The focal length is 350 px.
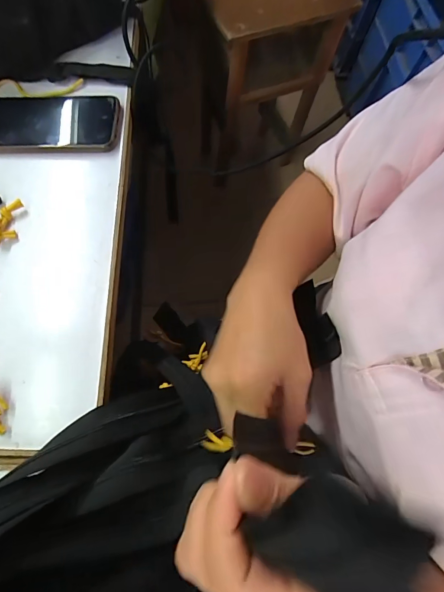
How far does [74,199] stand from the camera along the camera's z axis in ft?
1.114

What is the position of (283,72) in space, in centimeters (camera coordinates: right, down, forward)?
(15.8, -60.9, 96.0)

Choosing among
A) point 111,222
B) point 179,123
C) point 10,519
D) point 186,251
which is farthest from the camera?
point 179,123

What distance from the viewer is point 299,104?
44.22 inches

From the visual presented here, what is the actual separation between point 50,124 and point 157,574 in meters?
0.408

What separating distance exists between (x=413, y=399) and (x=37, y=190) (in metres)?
0.371

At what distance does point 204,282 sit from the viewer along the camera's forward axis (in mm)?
1313

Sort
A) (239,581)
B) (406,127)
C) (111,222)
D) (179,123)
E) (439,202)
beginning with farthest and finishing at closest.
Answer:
(179,123)
(111,222)
(406,127)
(439,202)
(239,581)

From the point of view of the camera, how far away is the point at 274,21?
0.819 meters

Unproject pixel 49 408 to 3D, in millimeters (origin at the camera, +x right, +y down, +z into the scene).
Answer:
(-138, 89, 261)

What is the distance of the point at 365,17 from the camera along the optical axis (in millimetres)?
1302

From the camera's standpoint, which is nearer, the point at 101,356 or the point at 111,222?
the point at 101,356

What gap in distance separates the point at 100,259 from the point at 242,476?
0.233m

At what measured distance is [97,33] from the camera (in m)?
0.405

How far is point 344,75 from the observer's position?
1512 millimetres

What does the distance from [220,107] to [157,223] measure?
62.6 centimetres

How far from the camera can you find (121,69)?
398mm

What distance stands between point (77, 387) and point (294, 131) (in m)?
1.297

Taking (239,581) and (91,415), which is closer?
(239,581)

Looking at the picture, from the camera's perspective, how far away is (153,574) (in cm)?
20.8

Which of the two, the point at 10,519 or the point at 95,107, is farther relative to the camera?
the point at 95,107

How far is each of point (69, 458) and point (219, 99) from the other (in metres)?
1.454

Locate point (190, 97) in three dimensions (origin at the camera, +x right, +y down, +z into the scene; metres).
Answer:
(-0.132, -0.757, 1.298)
